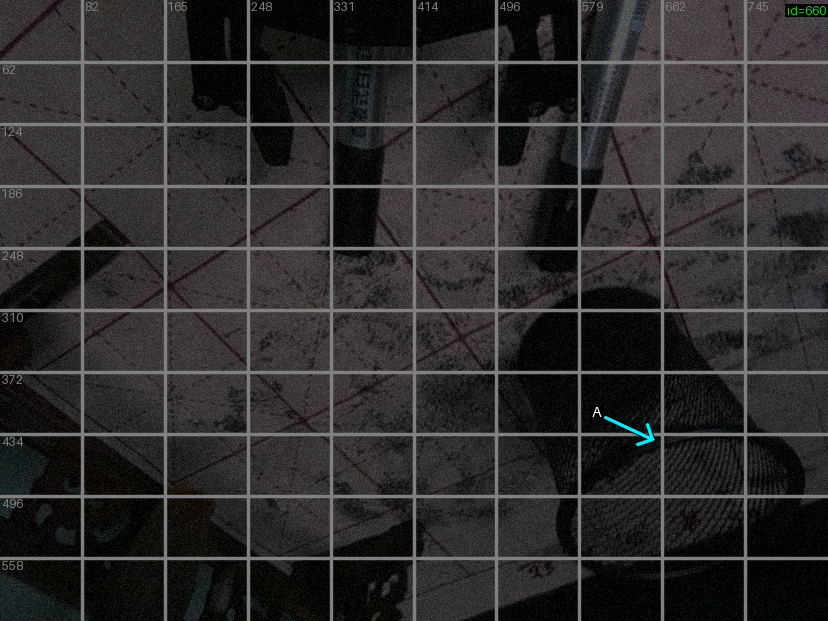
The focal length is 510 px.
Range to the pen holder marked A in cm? Estimated at 16.6 centimeters.
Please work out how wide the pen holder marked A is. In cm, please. Close to 8.3 centimeters.
